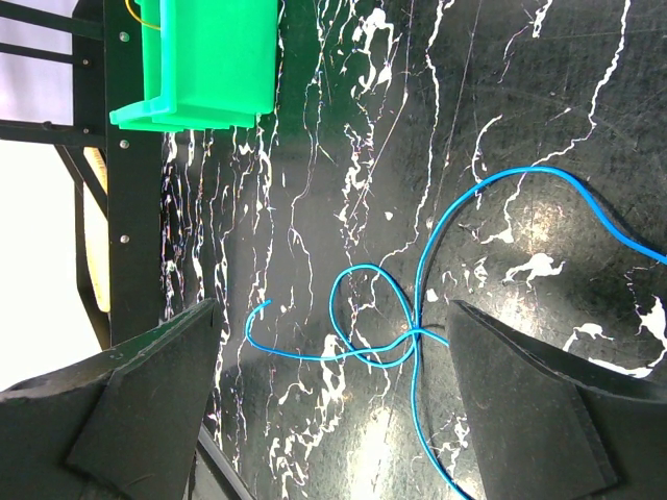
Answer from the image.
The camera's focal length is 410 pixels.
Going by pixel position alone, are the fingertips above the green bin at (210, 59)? no
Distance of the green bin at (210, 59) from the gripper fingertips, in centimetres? 18.7
